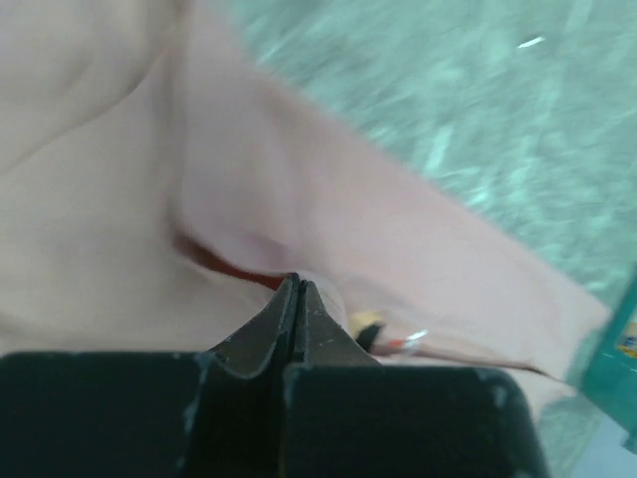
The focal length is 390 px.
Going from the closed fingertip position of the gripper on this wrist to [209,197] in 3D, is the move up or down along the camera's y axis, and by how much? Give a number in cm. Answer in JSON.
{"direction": "up", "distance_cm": 3.9}

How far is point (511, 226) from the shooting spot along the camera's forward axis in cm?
32.5

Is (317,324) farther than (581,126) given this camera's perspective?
No

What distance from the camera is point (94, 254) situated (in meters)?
0.167

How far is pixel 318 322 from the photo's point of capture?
9.9 cm

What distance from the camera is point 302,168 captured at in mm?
203

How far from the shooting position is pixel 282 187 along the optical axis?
20.2cm

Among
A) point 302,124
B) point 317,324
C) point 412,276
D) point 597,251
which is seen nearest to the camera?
point 317,324

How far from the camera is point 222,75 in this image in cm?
16.6

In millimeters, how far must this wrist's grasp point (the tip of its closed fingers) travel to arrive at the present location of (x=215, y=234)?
69

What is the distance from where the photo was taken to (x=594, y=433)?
672 mm

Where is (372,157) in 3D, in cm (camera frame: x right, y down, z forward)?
(3.2, -4.8, 22.3)

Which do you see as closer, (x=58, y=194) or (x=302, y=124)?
(x=58, y=194)

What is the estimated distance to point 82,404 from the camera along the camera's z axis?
31mm

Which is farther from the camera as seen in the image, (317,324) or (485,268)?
(485,268)

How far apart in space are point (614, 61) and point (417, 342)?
0.285 m

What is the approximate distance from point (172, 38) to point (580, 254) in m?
0.435

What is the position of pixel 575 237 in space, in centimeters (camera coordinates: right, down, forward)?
(26.3, -0.4, 39.2)

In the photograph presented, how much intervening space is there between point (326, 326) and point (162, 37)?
0.421 feet

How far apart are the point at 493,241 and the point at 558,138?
4.06 inches

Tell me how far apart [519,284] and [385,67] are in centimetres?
24.3

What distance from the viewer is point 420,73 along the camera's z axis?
0.746ft

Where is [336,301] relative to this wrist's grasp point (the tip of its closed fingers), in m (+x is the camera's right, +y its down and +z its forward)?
(0.019, 0.021, 0.104)

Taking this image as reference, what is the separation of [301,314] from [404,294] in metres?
0.188

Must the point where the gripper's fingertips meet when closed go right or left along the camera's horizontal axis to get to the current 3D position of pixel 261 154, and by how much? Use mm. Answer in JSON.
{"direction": "left", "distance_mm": 21}

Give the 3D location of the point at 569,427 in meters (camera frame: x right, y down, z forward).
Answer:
(0.388, 0.286, 0.592)

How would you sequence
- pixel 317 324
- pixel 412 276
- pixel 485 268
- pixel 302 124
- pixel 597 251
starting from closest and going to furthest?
pixel 317 324, pixel 302 124, pixel 412 276, pixel 485 268, pixel 597 251
